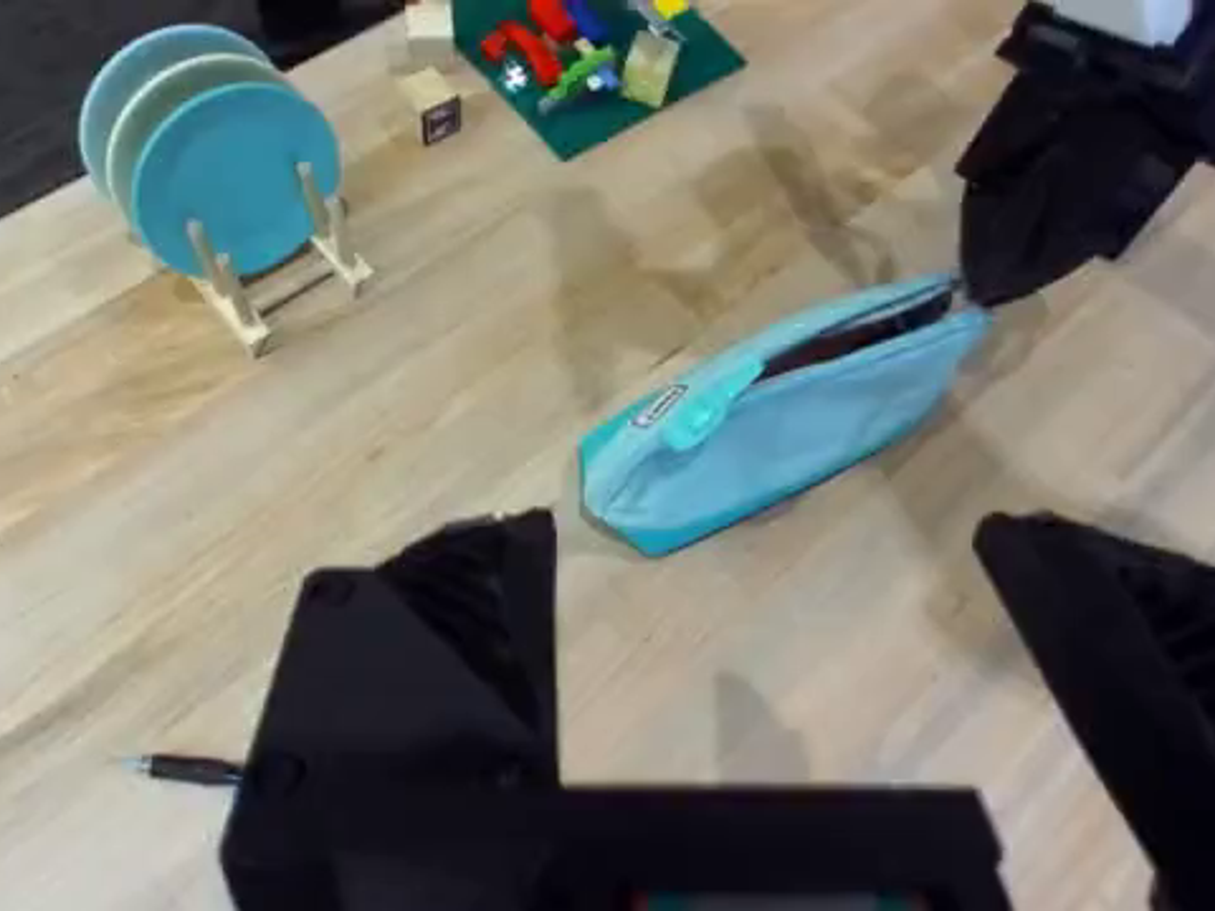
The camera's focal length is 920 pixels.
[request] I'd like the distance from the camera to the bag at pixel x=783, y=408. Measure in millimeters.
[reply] About 434 mm.
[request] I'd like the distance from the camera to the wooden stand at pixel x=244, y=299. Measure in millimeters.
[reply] About 495 mm.
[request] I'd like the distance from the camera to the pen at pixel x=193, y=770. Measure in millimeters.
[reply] About 424 mm.
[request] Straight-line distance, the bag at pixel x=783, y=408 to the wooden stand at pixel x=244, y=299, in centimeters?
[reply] About 28.8 cm.
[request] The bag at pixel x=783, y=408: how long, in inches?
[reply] About 8.6 in.
